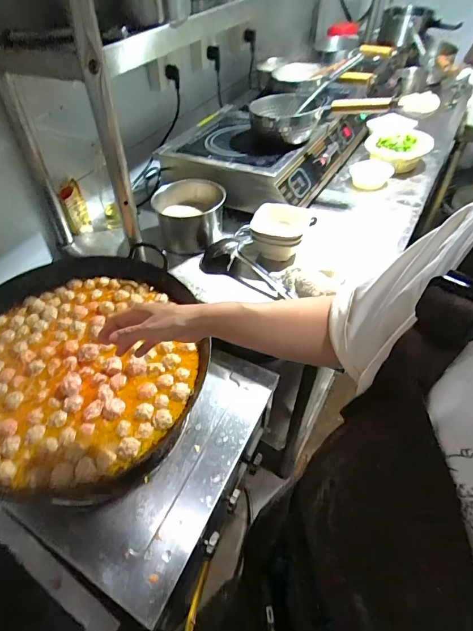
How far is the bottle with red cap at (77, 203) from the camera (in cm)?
96.8
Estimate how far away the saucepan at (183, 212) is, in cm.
89.9
